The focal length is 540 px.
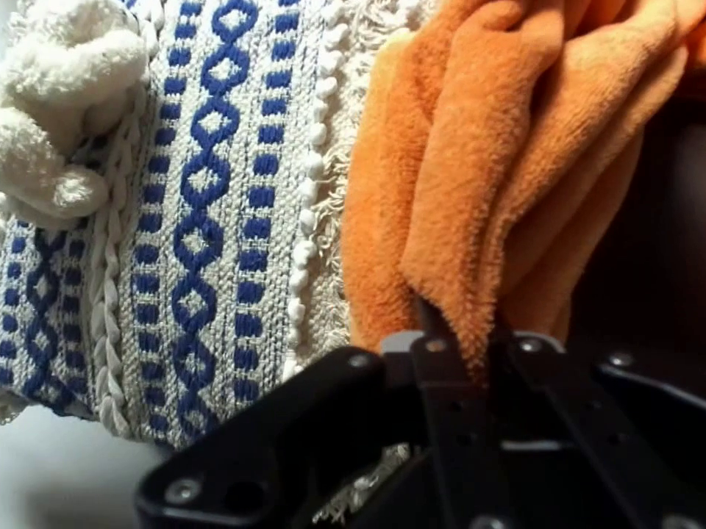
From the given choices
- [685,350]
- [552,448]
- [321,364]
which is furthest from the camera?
[685,350]

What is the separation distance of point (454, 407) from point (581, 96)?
0.100 metres

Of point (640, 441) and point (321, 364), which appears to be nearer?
point (640, 441)

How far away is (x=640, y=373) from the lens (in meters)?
0.116

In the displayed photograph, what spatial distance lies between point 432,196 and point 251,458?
0.085m

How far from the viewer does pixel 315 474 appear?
11.2cm

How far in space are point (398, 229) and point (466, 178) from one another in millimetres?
26

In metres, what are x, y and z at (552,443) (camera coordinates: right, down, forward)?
(0.037, 0.033, 0.100)

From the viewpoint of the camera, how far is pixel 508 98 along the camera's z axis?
0.146m

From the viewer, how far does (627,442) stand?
0.088 meters

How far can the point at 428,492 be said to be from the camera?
0.081m

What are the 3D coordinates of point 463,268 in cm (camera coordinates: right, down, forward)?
(2.8, 0.1, 13.9)

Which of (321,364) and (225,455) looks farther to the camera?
(321,364)

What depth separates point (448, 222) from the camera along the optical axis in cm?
14.3

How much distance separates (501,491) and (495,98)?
0.347ft

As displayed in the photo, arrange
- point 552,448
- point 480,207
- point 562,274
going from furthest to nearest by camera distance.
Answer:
point 562,274 > point 480,207 > point 552,448

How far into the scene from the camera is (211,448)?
0.093 meters

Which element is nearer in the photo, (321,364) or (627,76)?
(321,364)

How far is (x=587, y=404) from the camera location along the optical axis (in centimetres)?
9.9

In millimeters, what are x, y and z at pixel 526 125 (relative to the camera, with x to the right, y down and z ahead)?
(48, -38, 149)

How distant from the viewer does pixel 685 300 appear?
21.4 cm

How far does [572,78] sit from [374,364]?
99 mm

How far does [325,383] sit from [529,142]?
0.291 ft
